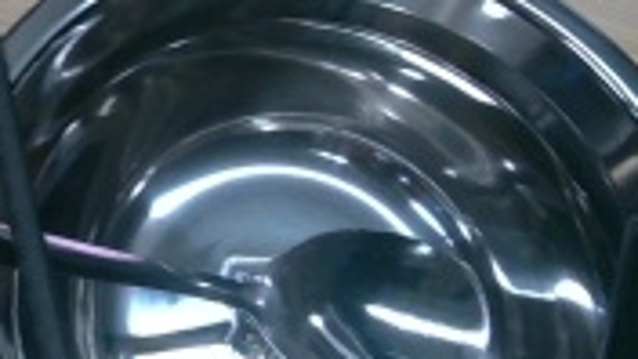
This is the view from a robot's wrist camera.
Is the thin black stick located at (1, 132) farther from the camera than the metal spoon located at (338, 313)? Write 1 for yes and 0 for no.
0
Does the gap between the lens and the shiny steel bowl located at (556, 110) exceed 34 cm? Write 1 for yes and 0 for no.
0
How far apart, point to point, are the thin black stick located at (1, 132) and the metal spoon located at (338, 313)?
around 7.7 cm
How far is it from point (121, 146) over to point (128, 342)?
around 4.0 cm
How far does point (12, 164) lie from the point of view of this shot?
around 11.9 cm
